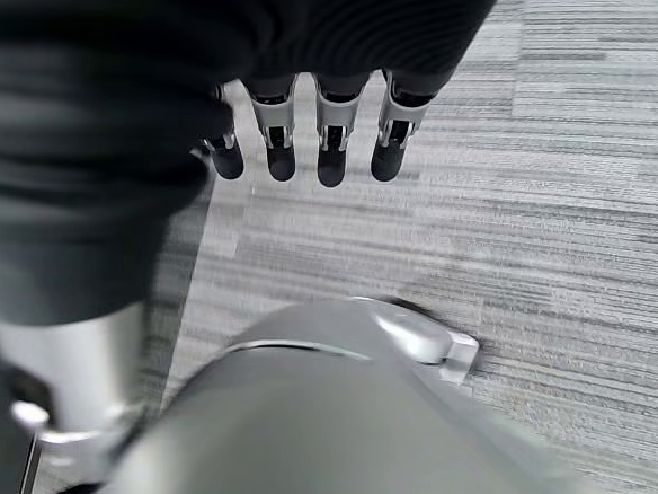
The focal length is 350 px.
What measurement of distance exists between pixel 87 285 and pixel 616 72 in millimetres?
772

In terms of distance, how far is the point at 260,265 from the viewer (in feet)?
2.183

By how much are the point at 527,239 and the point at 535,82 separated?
0.864 feet

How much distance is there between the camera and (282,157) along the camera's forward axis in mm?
184

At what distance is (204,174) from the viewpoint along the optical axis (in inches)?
3.16

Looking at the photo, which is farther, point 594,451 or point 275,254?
point 275,254

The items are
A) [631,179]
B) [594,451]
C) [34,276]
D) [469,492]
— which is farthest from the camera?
[631,179]

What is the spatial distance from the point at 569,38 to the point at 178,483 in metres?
0.792

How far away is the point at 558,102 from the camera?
60.2 centimetres

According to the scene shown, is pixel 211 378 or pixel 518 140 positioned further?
pixel 518 140

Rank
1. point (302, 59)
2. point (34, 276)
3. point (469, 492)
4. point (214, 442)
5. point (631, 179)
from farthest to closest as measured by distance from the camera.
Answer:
point (631, 179) > point (469, 492) > point (214, 442) > point (302, 59) > point (34, 276)

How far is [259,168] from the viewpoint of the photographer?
71.3 centimetres

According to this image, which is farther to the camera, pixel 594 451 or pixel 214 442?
pixel 594 451

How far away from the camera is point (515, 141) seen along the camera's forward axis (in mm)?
603

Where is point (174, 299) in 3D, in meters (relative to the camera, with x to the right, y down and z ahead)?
(-0.314, 0.107, 0.699)

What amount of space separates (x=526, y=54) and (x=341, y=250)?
0.447m

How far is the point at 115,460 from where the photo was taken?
0.114 metres

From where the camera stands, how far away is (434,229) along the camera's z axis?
0.602 meters

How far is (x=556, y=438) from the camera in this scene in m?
0.505

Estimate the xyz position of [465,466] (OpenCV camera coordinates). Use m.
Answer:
(0.062, 0.100, 0.164)

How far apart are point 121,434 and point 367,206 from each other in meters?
0.589

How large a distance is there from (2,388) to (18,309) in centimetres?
50.1

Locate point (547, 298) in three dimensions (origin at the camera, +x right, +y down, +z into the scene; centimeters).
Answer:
(31.9, 7.6, 54.4)
